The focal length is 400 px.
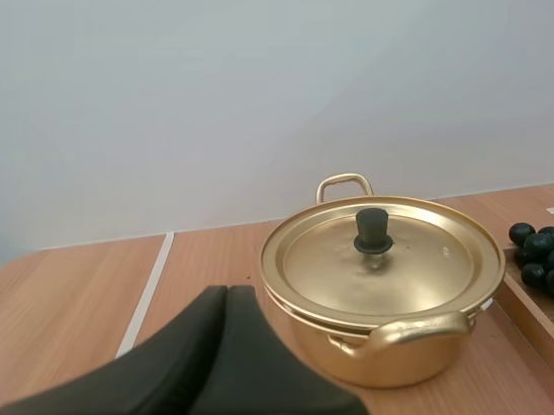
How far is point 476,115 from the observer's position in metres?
0.453

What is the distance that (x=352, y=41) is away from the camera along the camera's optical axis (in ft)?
1.330

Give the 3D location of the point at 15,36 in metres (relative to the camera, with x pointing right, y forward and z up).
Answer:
(-0.259, 0.386, 0.170)

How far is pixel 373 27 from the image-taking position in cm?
40.0

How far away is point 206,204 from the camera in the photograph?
1.605 feet

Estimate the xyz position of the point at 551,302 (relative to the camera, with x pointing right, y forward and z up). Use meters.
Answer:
(0.212, 0.301, -0.074)

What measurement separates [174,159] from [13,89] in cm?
17.9

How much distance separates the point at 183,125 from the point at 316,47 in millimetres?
166

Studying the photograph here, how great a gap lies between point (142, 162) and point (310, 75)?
216 millimetres

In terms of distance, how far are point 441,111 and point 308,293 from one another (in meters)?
0.307

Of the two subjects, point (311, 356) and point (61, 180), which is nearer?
point (311, 356)

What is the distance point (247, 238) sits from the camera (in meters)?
0.468

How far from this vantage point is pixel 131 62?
404mm

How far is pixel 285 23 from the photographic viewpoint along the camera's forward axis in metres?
0.393

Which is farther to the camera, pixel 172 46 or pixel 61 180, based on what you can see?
pixel 61 180

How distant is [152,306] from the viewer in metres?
0.375

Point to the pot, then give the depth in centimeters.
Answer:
(389, 320), 21.0 centimeters

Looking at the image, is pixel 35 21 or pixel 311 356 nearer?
pixel 311 356
